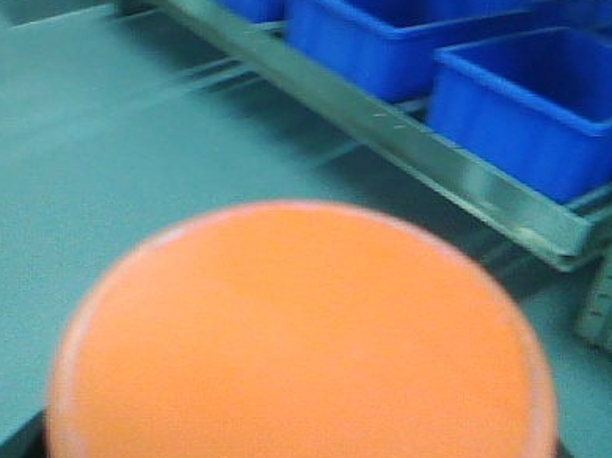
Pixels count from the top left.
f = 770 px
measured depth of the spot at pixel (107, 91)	7.3 feet
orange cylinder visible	Yes
